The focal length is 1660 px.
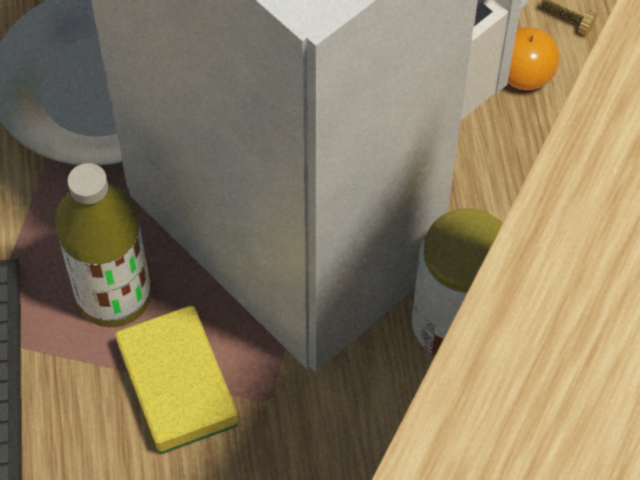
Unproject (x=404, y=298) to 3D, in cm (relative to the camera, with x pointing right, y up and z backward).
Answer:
(7.6, -5.2, -148.6)

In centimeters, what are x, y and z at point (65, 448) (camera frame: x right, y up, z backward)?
(-21.7, -17.8, -141.6)

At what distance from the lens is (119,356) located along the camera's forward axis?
57.38 inches

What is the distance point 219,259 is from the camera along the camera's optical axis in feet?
4.749

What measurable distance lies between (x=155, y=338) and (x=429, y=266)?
25.5cm

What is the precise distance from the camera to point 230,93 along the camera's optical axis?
46.36 inches

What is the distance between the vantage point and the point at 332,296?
135.0cm

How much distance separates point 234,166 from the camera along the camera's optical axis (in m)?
1.267

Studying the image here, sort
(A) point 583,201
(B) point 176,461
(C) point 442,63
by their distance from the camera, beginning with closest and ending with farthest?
(A) point 583,201 < (C) point 442,63 < (B) point 176,461

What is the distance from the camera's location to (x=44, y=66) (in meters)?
1.601

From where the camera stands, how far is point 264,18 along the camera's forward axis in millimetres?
1050

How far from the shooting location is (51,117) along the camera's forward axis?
157.3 cm

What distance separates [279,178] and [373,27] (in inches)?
7.13

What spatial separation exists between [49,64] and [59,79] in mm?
21

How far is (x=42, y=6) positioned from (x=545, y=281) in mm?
915

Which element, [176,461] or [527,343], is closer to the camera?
[527,343]

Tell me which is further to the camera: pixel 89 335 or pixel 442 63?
pixel 89 335
